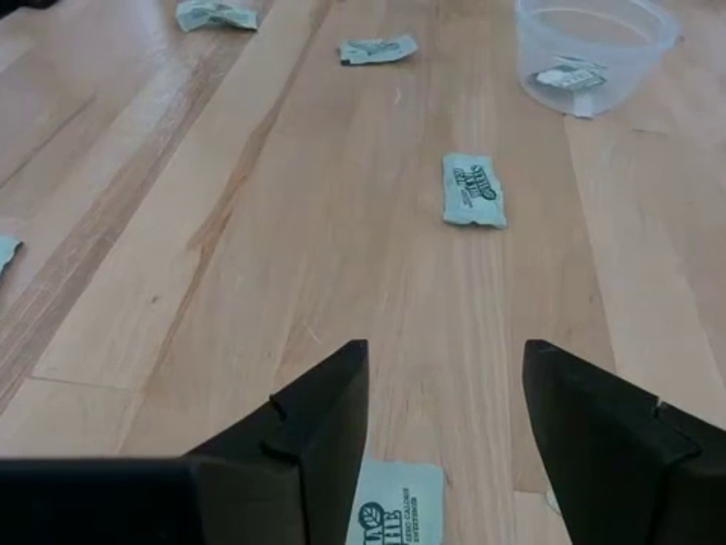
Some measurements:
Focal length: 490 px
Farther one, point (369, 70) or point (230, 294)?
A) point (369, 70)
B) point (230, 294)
A
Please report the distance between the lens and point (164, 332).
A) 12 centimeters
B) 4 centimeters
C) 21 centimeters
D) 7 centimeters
C
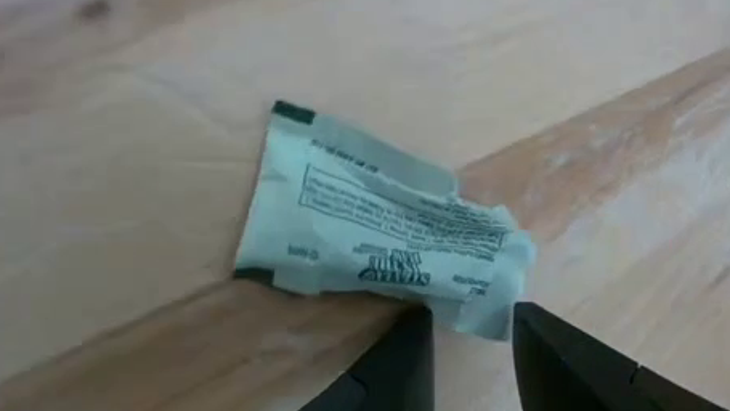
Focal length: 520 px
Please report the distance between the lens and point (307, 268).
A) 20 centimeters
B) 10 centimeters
B
